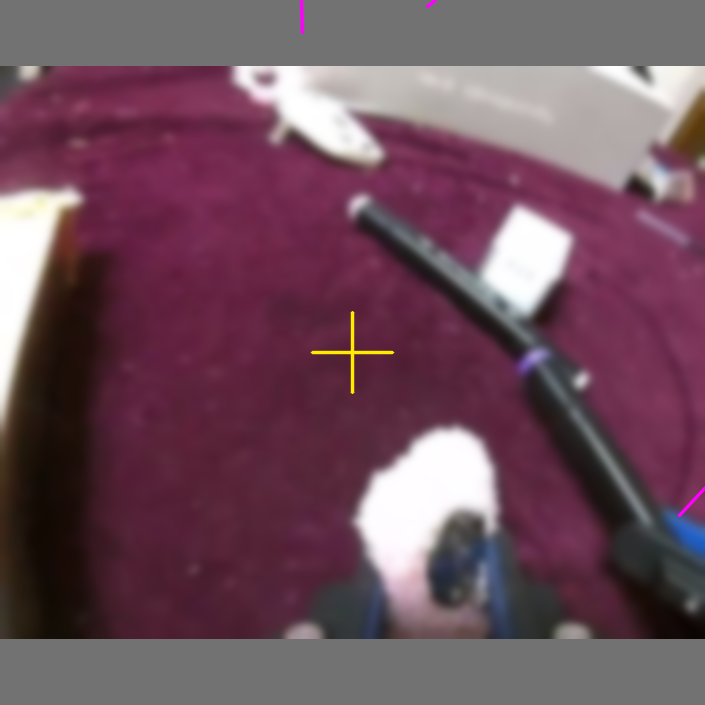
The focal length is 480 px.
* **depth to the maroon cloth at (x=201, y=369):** 7 inches
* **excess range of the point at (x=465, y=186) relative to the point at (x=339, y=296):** 3 inches
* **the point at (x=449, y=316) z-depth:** 9 inches
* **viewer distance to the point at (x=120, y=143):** 11 inches
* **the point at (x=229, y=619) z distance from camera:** 5 inches
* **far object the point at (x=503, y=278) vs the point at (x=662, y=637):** The point at (x=503, y=278)
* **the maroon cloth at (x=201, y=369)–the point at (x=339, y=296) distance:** 3 inches
